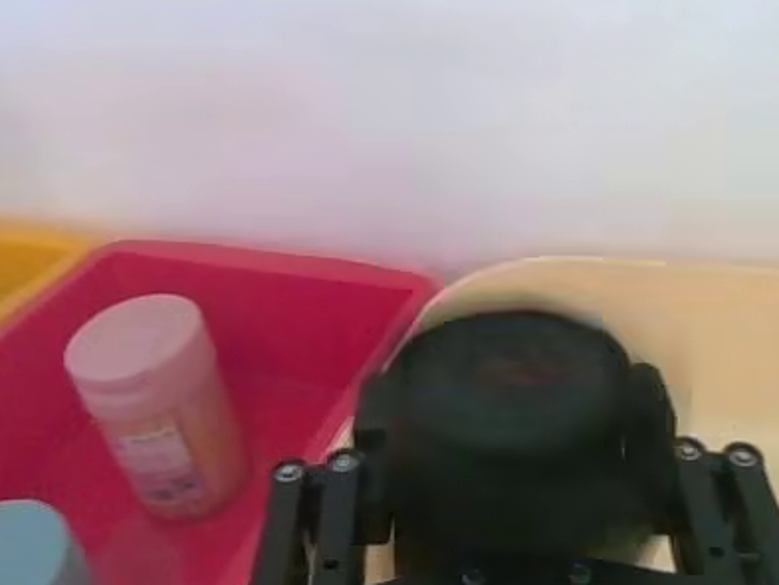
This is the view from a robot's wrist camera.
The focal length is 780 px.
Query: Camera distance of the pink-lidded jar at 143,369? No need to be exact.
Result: Approx. 28 centimeters.
